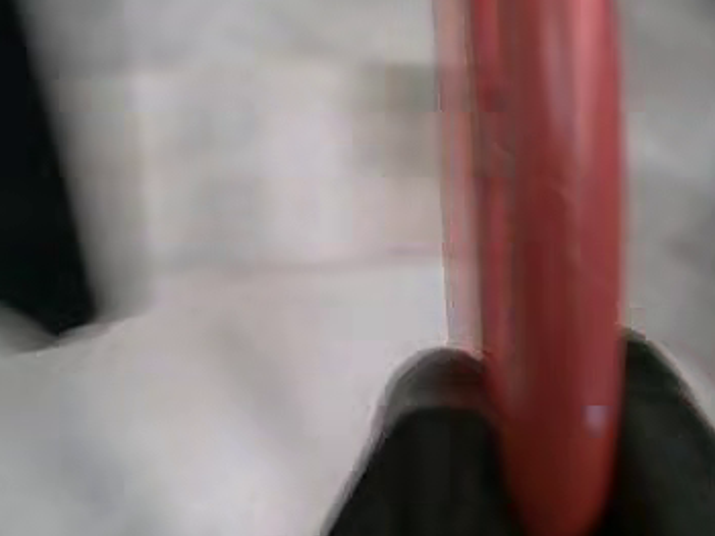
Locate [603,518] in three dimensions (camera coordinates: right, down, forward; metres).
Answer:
(0.020, 0.020, 0.064)

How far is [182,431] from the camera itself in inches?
33.45

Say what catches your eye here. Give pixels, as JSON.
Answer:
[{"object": "red hanger", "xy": [546, 320]}]

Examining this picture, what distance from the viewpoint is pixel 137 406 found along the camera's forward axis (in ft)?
2.772

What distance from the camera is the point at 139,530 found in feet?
2.644

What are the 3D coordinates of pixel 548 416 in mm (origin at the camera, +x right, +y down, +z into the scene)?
(15, 12, 63)

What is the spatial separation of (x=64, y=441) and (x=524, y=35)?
2.735 ft

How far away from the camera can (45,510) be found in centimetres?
79.2

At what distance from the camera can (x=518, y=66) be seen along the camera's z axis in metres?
0.064

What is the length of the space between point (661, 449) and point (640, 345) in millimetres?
14

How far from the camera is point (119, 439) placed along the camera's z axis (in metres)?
0.829

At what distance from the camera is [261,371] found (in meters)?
0.900

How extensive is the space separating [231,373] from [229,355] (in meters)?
0.021

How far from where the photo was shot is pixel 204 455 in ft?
2.781
